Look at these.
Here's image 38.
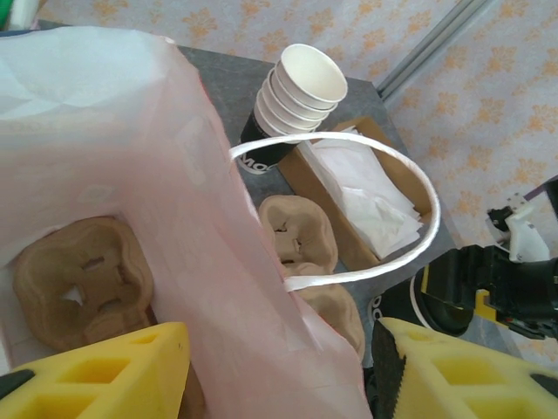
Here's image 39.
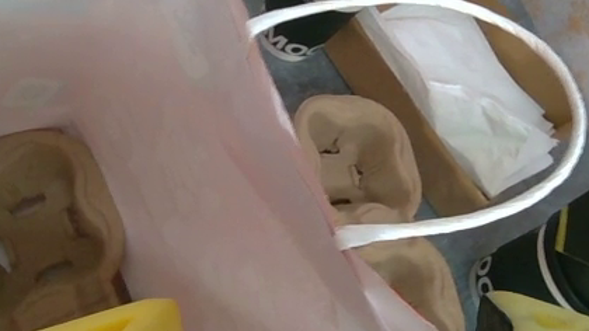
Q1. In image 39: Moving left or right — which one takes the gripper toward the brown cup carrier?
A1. Left.

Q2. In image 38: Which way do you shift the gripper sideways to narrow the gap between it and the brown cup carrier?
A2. Left.

